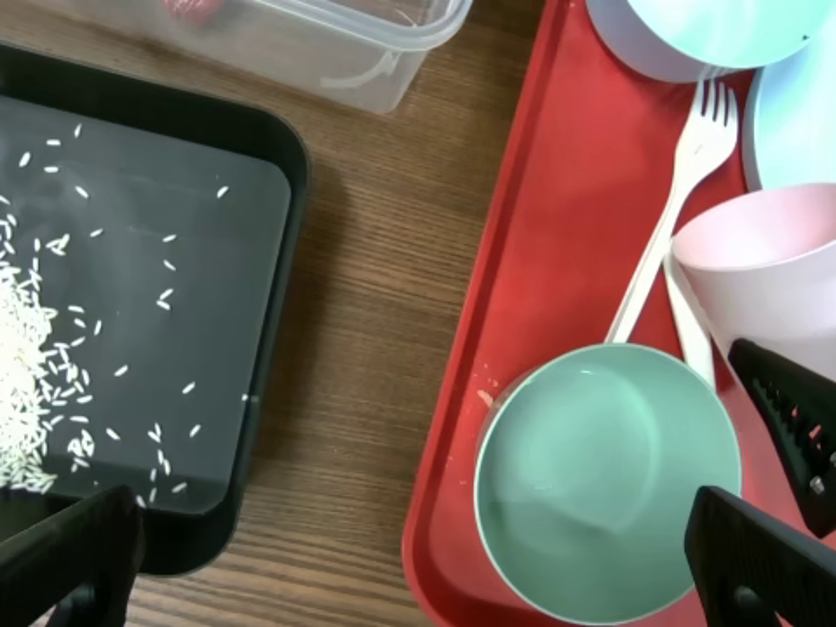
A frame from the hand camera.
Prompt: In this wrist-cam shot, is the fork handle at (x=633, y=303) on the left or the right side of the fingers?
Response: Right.

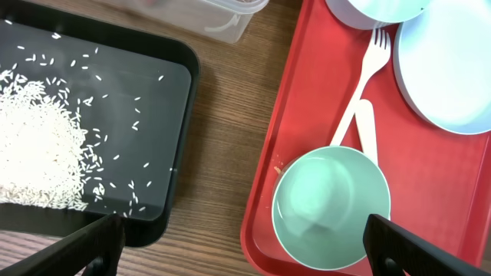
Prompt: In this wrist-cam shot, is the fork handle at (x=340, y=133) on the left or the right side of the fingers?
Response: Right.

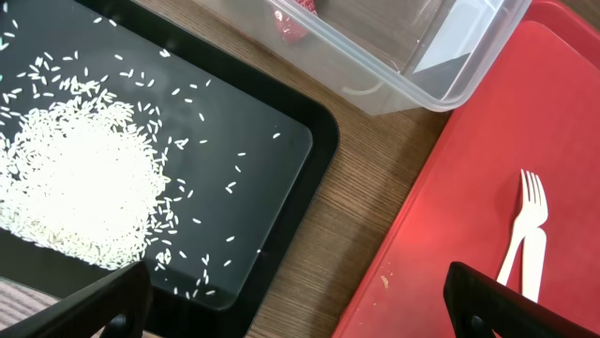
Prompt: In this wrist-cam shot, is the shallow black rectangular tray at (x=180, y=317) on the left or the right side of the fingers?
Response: Left.

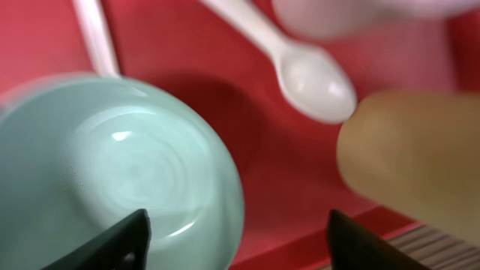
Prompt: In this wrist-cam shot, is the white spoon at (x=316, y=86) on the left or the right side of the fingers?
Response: Right.

